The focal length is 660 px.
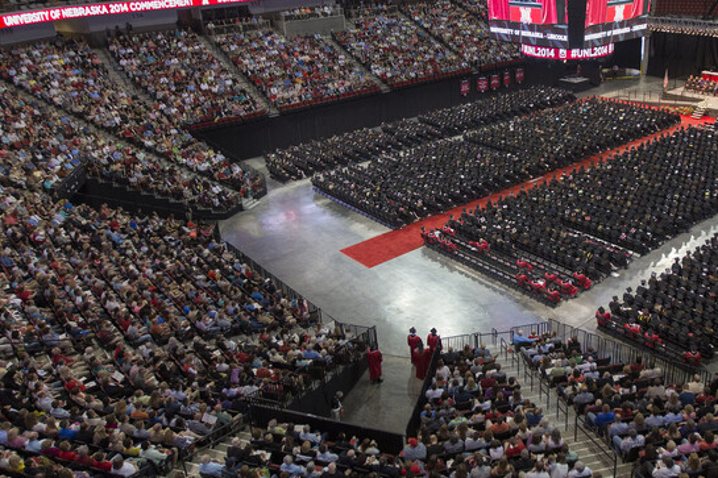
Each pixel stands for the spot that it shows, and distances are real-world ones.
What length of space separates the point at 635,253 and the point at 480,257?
5.51 meters

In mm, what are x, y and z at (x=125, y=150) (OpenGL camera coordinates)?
(-9476, 3769, -29953)

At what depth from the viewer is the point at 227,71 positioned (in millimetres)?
38148

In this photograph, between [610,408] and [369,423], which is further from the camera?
[369,423]

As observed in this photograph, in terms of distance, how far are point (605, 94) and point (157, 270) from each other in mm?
34427

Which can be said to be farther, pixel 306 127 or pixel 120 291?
pixel 306 127

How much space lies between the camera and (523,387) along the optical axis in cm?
1562

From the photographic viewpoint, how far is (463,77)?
4283 cm

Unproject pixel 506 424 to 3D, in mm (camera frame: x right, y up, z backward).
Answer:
(2758, -3419, -11934)

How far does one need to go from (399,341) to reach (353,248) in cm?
680

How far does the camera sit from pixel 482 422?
40.4ft

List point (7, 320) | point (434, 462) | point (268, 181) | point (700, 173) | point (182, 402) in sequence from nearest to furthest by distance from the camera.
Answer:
1. point (434, 462)
2. point (182, 402)
3. point (7, 320)
4. point (700, 173)
5. point (268, 181)

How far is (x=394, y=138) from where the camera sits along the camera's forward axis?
1380 inches

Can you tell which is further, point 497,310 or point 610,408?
point 497,310

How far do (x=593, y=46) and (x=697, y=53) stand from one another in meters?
26.4

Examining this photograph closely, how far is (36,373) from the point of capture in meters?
14.4

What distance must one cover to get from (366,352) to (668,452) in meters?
8.08

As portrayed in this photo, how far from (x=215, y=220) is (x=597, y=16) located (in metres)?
17.0

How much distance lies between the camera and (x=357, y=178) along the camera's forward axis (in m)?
29.5

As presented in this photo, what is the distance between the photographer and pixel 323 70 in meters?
39.6

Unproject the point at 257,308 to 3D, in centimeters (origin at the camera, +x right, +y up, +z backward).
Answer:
(-261, -190, -1900)

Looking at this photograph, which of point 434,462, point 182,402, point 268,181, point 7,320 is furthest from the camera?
point 268,181

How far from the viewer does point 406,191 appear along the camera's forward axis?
2753 cm
